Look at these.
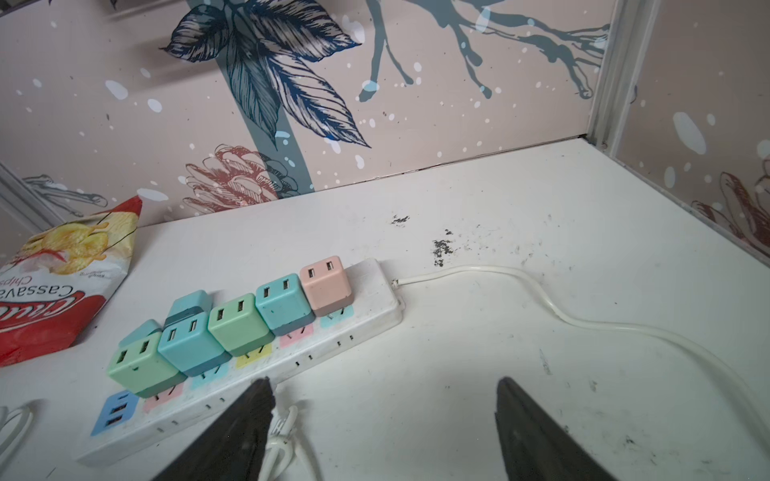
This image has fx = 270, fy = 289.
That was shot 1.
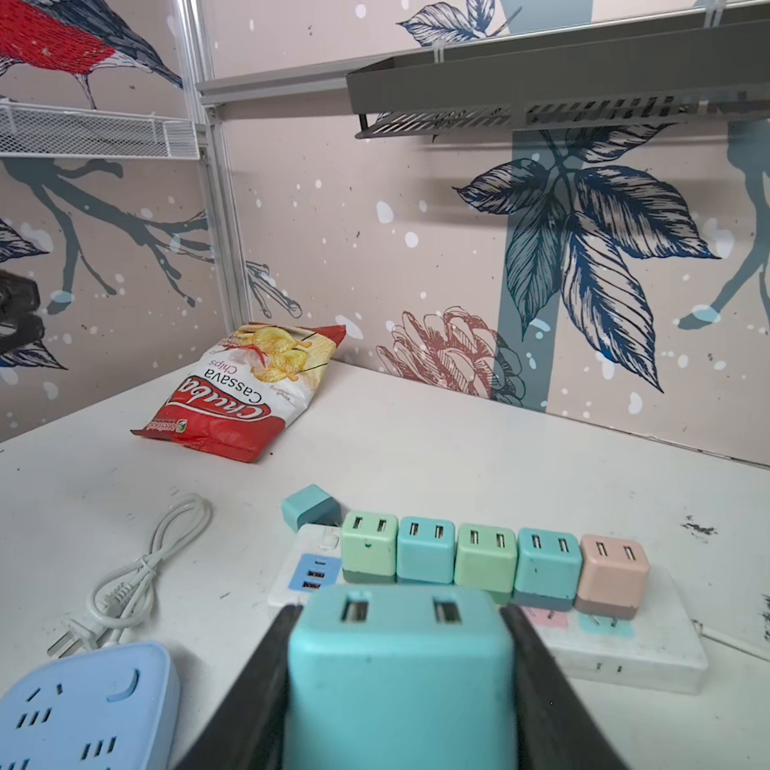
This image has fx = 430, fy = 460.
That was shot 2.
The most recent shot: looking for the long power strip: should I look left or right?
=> right
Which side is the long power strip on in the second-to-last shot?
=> left
